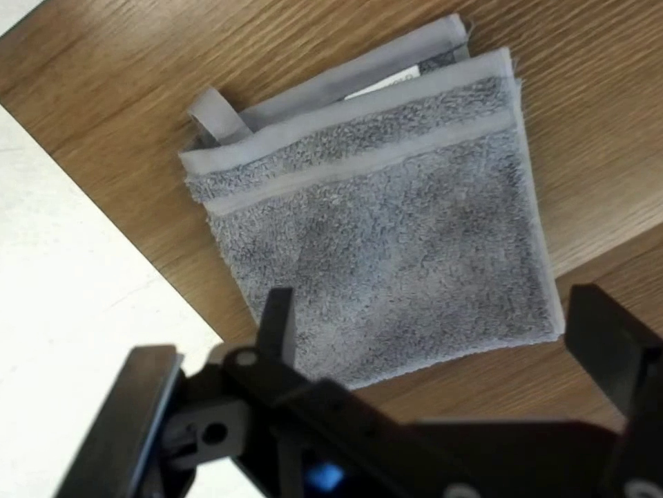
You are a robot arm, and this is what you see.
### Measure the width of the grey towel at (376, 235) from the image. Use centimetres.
Something like 17.1 centimetres.

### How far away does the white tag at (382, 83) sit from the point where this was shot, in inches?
That's 10.1 inches.

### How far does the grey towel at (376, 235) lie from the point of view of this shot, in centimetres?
26.6 centimetres or so.

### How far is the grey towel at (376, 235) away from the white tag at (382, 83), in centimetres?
Somewhere around 7.7 centimetres.

